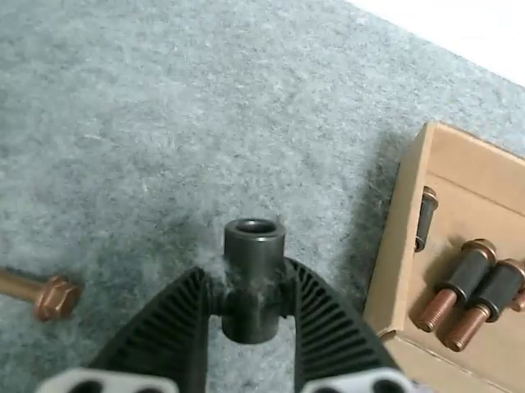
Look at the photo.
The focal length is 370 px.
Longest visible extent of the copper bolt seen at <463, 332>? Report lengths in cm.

3.2

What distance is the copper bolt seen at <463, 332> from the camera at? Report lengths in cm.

19.4

